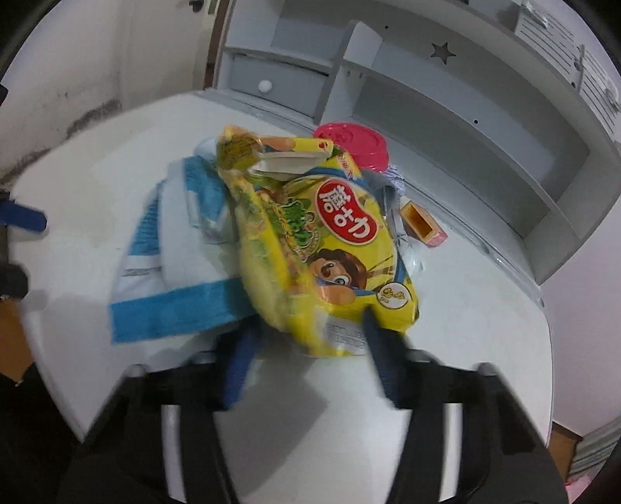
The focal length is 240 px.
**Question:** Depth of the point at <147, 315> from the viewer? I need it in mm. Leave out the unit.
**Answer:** 76

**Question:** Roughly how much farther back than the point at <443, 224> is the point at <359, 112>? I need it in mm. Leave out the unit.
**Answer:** 156

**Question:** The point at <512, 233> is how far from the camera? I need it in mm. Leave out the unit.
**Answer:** 366

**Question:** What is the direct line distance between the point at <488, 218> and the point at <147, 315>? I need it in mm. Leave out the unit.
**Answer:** 490

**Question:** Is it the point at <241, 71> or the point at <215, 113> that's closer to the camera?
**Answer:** point at <215, 113>

